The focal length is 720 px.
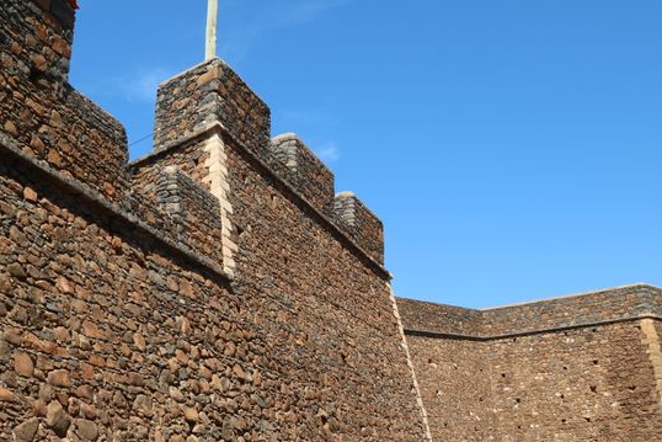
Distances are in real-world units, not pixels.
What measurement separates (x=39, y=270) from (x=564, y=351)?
19.4 m

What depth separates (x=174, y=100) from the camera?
11.3 meters

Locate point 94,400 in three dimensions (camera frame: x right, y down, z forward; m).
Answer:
(-2.29, 1.73, 6.97)

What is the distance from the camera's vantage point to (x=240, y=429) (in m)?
9.33

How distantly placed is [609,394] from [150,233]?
57.9 feet

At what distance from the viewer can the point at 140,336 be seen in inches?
309

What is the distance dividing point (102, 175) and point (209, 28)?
5.22 meters

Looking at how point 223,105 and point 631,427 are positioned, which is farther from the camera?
point 631,427

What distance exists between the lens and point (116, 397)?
7.27 m

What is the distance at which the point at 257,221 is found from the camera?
1123 centimetres

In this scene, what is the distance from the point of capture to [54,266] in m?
6.84

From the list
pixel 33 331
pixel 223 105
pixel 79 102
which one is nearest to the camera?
pixel 33 331

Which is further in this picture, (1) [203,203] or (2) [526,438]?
(2) [526,438]

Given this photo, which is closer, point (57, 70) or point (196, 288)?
point (57, 70)

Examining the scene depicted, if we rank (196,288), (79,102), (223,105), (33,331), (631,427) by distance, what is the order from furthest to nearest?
(631,427) > (223,105) > (196,288) > (79,102) > (33,331)

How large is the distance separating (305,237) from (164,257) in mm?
4438

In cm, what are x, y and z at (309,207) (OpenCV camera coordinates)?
(-41, -25, 1317)

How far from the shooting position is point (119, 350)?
7.48 m

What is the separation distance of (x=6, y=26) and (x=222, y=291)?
4.41 meters

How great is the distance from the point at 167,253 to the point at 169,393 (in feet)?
5.50

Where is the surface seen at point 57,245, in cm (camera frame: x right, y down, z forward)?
(-268, 24, 694)

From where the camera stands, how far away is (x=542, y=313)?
78.1ft

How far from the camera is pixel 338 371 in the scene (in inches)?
492
